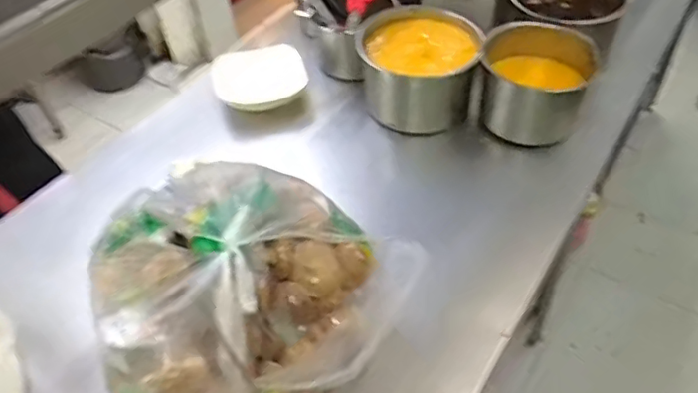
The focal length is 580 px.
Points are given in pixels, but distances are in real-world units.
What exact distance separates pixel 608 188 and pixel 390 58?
1.242 metres

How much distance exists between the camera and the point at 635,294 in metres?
1.627

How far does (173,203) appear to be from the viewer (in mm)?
612

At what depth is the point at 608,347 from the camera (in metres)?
1.514

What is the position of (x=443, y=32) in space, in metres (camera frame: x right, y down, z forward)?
(0.153, -0.263, 0.924)

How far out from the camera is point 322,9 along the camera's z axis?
40.91 inches

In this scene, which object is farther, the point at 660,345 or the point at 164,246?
the point at 660,345

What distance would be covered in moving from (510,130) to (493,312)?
1.077 feet

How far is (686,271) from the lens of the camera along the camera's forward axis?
66.44 inches

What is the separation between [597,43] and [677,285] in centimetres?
107.6

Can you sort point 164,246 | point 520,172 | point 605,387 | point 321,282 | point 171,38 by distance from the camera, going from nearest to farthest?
point 164,246
point 321,282
point 520,172
point 605,387
point 171,38

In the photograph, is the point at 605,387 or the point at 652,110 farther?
the point at 652,110

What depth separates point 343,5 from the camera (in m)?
1.050

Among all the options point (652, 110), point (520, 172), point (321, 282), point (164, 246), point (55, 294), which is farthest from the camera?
point (652, 110)

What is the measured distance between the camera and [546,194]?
0.951 metres

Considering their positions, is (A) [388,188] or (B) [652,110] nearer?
(A) [388,188]

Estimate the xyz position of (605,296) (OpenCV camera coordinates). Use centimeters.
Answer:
(72.9, 28.6, 161.4)

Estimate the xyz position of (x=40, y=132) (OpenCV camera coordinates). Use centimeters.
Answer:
(-119.6, -24.7, 229.8)

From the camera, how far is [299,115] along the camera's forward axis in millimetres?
979

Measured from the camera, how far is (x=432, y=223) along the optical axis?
1.003 metres

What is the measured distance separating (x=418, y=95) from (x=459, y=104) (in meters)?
0.069

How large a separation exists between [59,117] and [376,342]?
232.6 centimetres

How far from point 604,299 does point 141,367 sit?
1.416 m
